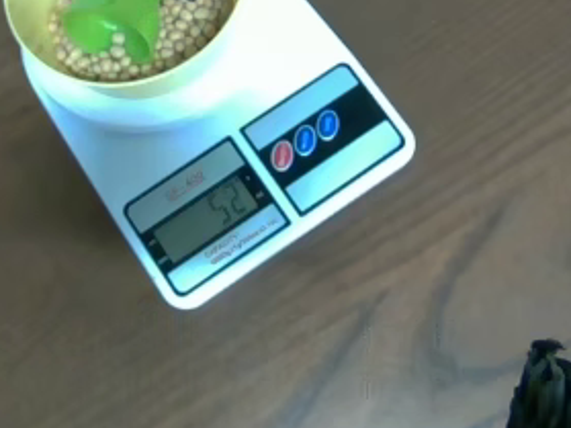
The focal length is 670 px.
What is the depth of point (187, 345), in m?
0.334
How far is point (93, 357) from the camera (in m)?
0.338
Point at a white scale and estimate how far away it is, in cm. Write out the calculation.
Location: (217, 183)
Endpoints: (97, 191), (334, 33)
Size in the image = √((334 - 97)² + (191 - 33)²) = 285 px
Physical size ≈ 15.1 cm
Depth = focal length × physical size / size in the image = 670 × 15.1 / 285 = 35.5 cm
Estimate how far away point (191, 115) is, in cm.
34.0
